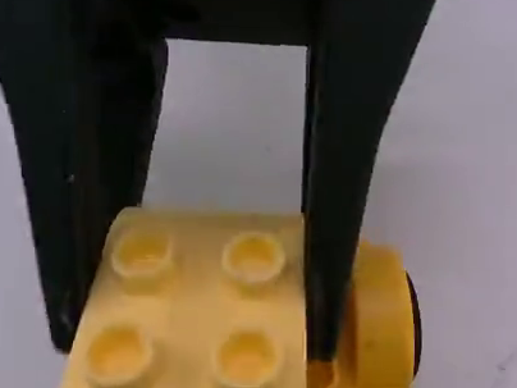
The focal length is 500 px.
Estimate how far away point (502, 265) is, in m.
0.143
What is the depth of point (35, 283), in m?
0.139
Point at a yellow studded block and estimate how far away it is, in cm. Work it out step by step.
Location: (184, 380)
Endpoints: (76, 338), (304, 347)
Size in the image = √((304 - 76)² + (347 - 338)²) = 228 px
Real size ≈ 3.2 cm
Depth = focal length × real size / size in the image = 500 × 3.2 / 228 = 7.0 cm
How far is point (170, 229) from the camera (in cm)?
8.2
